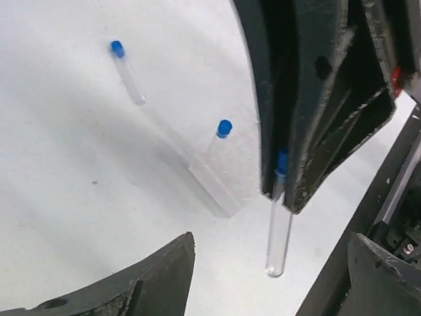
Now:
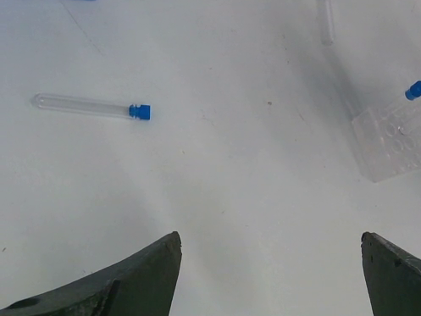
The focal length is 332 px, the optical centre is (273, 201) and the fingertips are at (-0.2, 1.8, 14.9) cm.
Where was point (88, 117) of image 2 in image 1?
out of view
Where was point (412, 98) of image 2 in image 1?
[224, 137]
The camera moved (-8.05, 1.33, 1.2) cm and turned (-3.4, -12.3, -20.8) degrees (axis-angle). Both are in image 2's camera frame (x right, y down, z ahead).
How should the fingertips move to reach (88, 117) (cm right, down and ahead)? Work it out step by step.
Match in image 1: out of view, so can't triangulate
Depth by eye: about 27.8 cm
Right of the camera: about -15.7 cm
Down from the camera: about -7.1 cm
From the fingertips = (right, down, depth) - fingertips = (-15.7, -7.1, 27.8) - (-0.2, 1.8, 14.9) = (-15.5, -8.9, 12.9) cm
Between the fingers? no
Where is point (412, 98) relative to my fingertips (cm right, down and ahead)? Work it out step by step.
Match in image 1: (224, 137)
Lens distortion: small
Corrected for the turn = (224, 137) rotated by (3.4, 12.3, 20.8) degrees = (324, 116)
Parallax in x = 324 - 412 = -88 px
Pixels from centre = 324 - 273 = 51 px
Depth = (focal length * move right - pixels from centre * move ahead) / parallax = (332 * (-8.05) - 51 * 1.2) / (-88) = (-2672.6 - 61.2) / (-88) = -2733.8 / (-88) = 31.1 cm
Right of the camera = (x - centre x) * depth / focal length = (412 - 273) * 31.1 / 332 = 13.0 cm
Down from the camera = (y - centre y) * depth / focal length = (98 - 201) * 31.1 / 332 = -9.6 cm
From the fingertips = (right, down, depth) - fingertips = (13.0, -9.6, 31.1) - (-0.2, 1.8, 14.9) = (13.2, -11.4, 16.2) cm
Between the fingers? no
